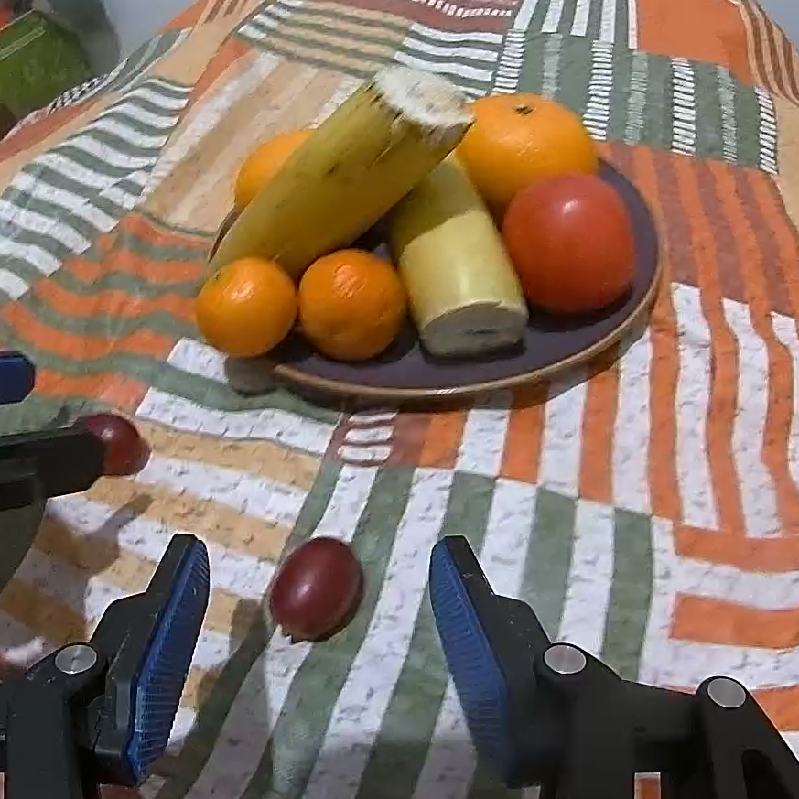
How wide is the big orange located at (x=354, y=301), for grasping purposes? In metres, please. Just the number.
0.035

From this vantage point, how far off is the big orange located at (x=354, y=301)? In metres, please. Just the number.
0.178

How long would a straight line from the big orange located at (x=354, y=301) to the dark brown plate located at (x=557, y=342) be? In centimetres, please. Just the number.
6.9

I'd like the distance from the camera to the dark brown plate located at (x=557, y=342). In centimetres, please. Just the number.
17.4

